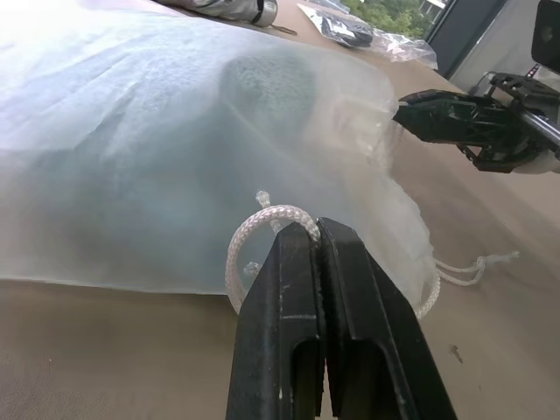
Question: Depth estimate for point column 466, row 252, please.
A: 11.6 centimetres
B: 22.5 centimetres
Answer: B

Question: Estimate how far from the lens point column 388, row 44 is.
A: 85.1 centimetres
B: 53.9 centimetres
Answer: B

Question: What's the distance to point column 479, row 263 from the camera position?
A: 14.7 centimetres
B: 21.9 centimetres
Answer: B

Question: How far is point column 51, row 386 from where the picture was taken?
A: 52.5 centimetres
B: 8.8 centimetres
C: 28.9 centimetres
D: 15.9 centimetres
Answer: B

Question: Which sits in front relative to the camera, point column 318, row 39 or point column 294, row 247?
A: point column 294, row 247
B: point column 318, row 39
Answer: A

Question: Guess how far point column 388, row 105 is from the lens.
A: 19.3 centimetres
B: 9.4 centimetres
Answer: A

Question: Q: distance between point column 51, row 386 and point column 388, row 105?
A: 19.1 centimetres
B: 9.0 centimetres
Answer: A

